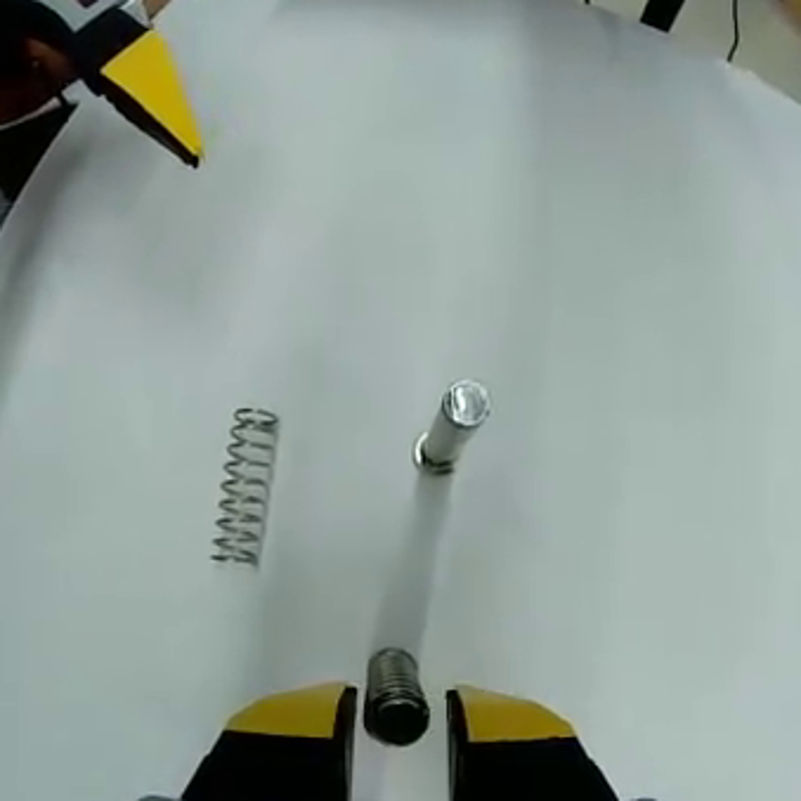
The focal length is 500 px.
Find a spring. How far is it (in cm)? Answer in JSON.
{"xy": [254, 433], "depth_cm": 17.1}
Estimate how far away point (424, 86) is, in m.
0.21
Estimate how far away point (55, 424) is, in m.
0.17
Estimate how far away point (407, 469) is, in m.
0.17
